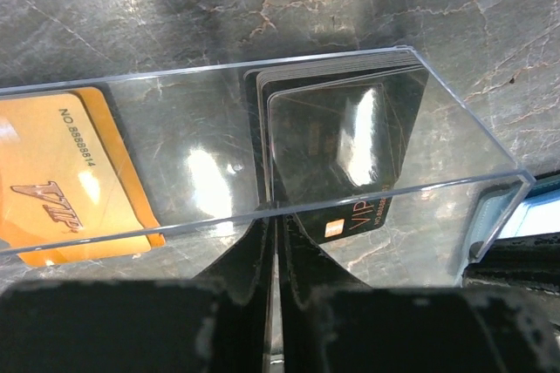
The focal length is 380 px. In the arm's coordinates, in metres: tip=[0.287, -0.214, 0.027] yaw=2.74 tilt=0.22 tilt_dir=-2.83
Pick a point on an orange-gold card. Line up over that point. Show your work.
Orange-gold card: pixel (30, 155)
Spot straight below the gripper: (273, 196)
Offset right in the picture ≈ -0.082 m
Offset up in the picture ≈ 0.030 m
Picture right, in the arm's axes = (cos(yaw), sin(yaw)) = (cos(2.74), sin(2.74)) = (-0.920, 0.391)
Picture up, in the arm's axes = (-sin(yaw), cos(yaw)) = (-0.391, -0.920)
Move = offset right × picture right + offset up × picture up = -0.082 × (-0.920, 0.391) + 0.030 × (-0.391, -0.920) = (0.064, -0.060) m
New position = tip + move = (0.287, -0.214) + (0.064, -0.060) = (0.351, -0.274) m
Length of the move = √(0.064² + (-0.060)²) = 0.088 m
Lined up to begin with (within 0.02 m)? 0.088 ≥ 0.02, so no
